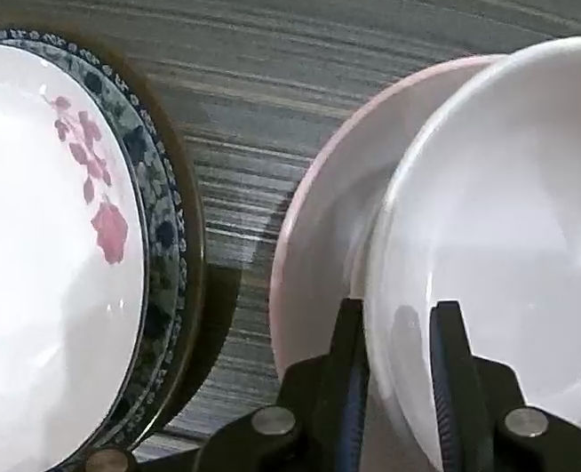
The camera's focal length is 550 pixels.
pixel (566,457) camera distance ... 68 mm.
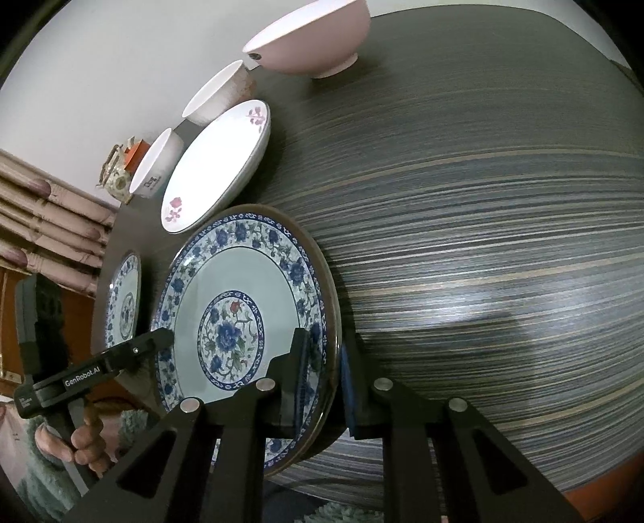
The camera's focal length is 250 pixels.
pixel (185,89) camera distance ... 370 mm.
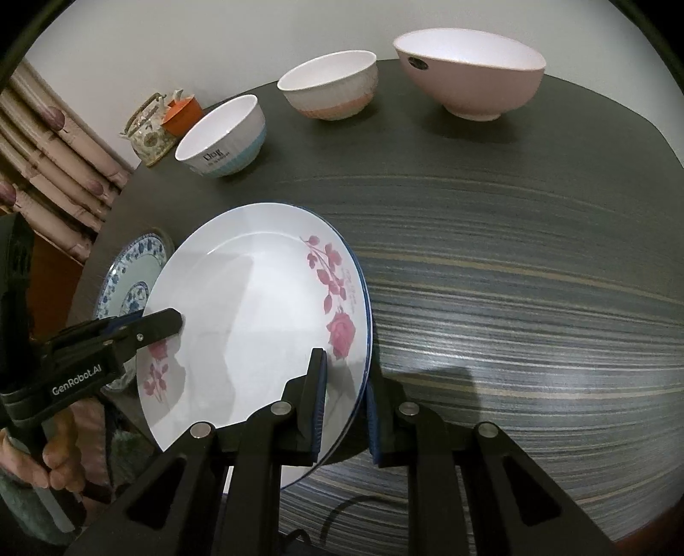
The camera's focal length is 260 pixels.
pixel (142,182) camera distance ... 393 mm.
